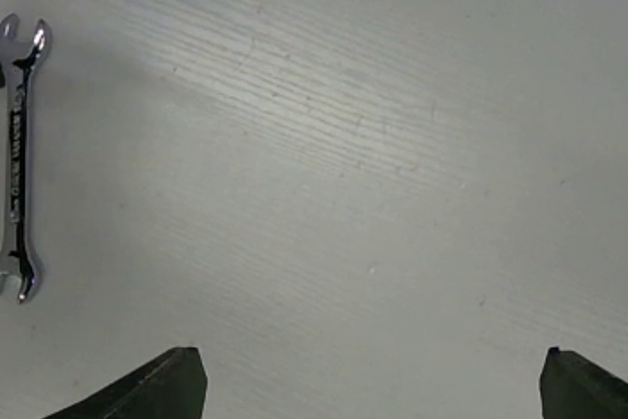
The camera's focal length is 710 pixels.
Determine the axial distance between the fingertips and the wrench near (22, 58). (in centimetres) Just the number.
23.5
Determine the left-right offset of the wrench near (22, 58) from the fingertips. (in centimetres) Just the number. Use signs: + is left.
18.0
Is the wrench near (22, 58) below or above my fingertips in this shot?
above
